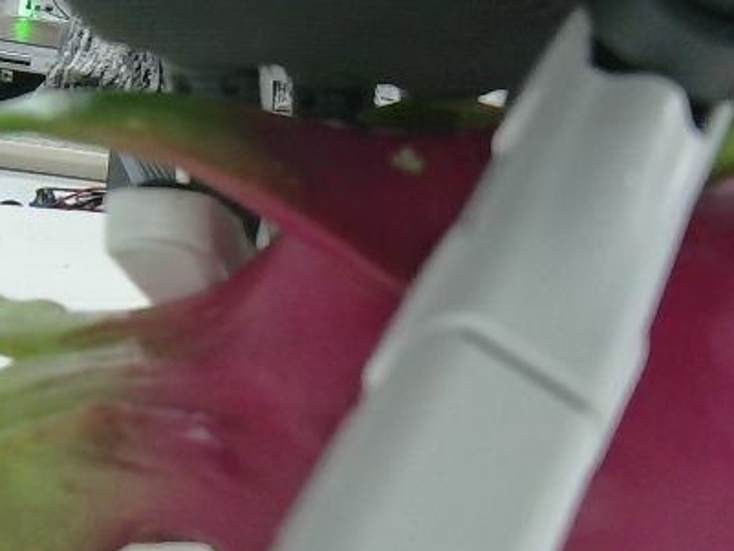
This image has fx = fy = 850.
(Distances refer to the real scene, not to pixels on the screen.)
Query: distance the point at 11,116 and the point at 282,222
Tell me briefly.
Result: 4.5 centimeters or so.
Query: distance camera the point at 282,222
Tell me briefly.
Result: Roughly 11.1 centimeters from the viewpoint.
Query: If you measured straight from the point at 539,238 to the point at 237,136 with a ruler, what would you get? Tell me briefly.
Result: Looks like 4.7 centimeters.
